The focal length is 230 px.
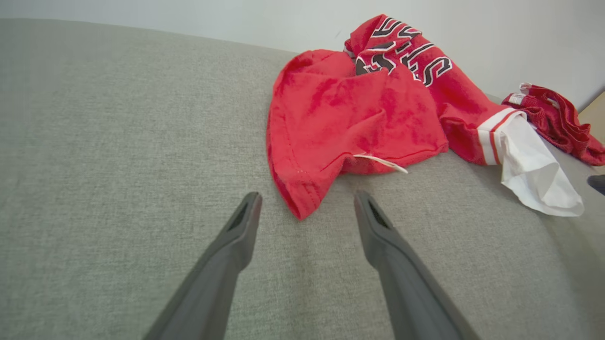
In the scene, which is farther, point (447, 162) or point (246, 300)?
point (447, 162)

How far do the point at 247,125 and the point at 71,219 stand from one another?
0.398 feet

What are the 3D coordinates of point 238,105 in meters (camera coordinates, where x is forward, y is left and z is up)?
(0.206, 0.054, 0.049)

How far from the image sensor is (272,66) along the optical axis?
0.275 meters

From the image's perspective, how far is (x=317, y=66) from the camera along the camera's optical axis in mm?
256

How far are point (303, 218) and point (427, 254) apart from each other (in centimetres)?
9.1

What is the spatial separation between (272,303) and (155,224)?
7.6 centimetres

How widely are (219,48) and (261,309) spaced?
292mm

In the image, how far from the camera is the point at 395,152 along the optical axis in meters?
0.199

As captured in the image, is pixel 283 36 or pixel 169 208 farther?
pixel 283 36

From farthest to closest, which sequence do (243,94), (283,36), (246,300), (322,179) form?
(283,36)
(243,94)
(322,179)
(246,300)

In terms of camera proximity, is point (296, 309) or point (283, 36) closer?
point (296, 309)

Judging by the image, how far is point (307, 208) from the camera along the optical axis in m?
0.141

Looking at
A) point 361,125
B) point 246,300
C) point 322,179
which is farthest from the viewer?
point 361,125

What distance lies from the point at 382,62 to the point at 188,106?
0.714 feet

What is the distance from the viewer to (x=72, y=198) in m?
0.124

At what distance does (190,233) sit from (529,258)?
0.828 ft

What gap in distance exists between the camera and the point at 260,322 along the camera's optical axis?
10.9 centimetres

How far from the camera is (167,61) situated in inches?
9.41

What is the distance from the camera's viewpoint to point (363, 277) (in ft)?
0.443

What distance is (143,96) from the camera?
0.189 meters

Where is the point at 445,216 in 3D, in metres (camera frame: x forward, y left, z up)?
(0.180, -0.114, -0.043)

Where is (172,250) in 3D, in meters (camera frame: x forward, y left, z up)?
(0.121, 0.066, -0.046)
